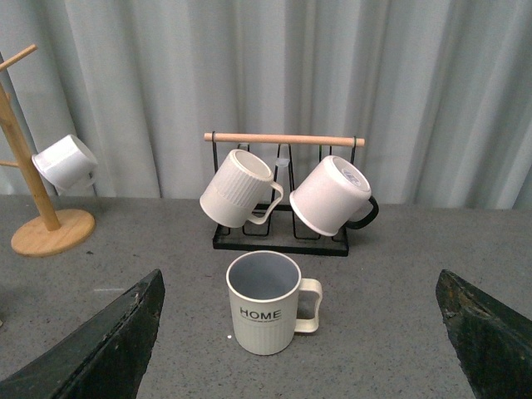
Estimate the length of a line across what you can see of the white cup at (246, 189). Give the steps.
Physical span ≈ 11.5 cm
Endpoints: (223, 224), (264, 163)
Apparent span = √((264 − 223)² + (224 − 163)²) = 73 px
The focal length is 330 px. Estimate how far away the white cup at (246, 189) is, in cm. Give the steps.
Distance = focal length × physical span / apparent span = 330 × 11.5 / 73 = 52.0 cm
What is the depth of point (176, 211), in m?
0.663
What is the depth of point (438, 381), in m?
0.360
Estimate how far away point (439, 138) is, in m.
0.660
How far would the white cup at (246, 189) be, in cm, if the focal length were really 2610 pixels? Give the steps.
Distance = focal length × physical span / apparent span = 2610 × 11.5 / 73 = 411.2 cm
